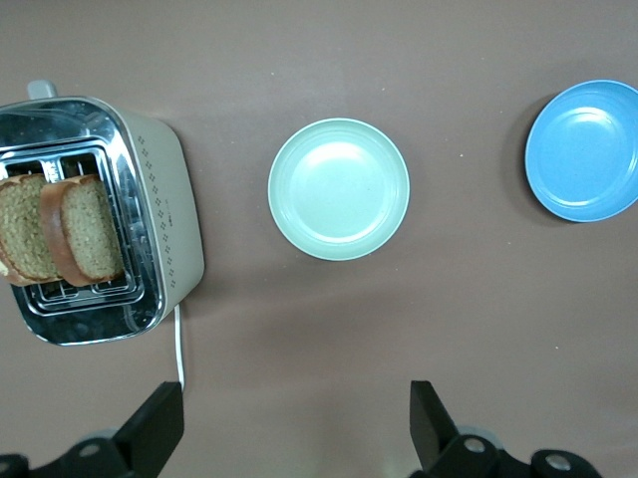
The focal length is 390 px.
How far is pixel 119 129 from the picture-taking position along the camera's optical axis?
0.37 metres

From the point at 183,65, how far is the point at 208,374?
461mm

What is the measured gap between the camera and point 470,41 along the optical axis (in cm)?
53.3

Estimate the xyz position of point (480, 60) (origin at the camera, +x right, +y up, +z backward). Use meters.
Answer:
(0.223, 0.257, -0.538)

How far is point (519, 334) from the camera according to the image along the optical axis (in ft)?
2.02

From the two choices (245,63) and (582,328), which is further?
(582,328)

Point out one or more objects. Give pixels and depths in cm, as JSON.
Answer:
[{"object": "blue plate", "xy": [587, 149], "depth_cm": 55.6}, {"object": "toaster", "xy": [164, 214], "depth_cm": 42.7}, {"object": "mint-green plate", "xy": [339, 190], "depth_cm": 55.9}]

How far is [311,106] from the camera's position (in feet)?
1.78

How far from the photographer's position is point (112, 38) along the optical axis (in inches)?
20.33

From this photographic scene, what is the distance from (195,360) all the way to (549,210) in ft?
1.90

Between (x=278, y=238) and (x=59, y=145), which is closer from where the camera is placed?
(x=59, y=145)

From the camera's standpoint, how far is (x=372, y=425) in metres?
0.64

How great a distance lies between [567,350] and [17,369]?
2.867 feet

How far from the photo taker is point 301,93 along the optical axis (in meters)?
0.54

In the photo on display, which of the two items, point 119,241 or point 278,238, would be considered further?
point 278,238

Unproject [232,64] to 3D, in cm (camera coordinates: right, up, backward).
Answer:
(-12.3, 24.6, -52.8)

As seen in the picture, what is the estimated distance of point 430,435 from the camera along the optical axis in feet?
0.39

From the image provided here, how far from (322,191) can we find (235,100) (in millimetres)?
175
